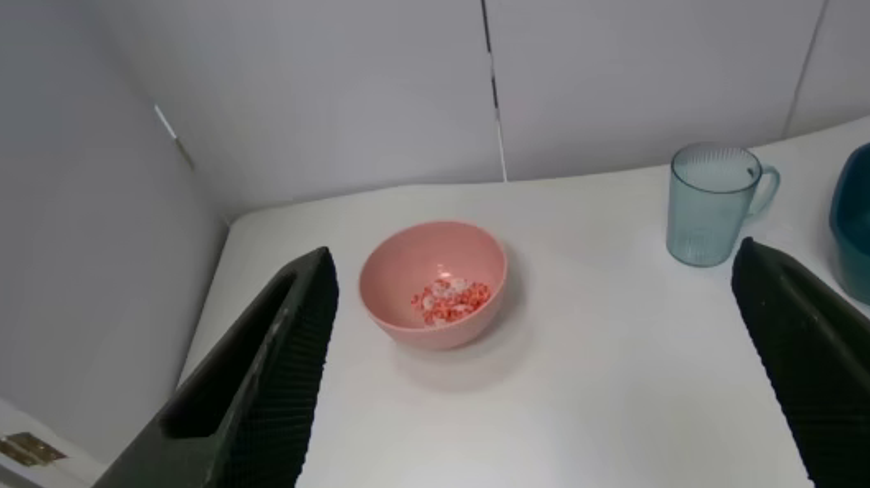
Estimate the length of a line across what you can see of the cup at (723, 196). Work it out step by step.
Real size ≈ 12.0 cm
Endpoints: (718, 263), (727, 147)
Size in the image = √((727 − 718)² + (263 − 147)²) = 116 px
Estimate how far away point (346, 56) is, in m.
0.62
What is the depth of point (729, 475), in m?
0.42
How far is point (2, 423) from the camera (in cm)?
38.1
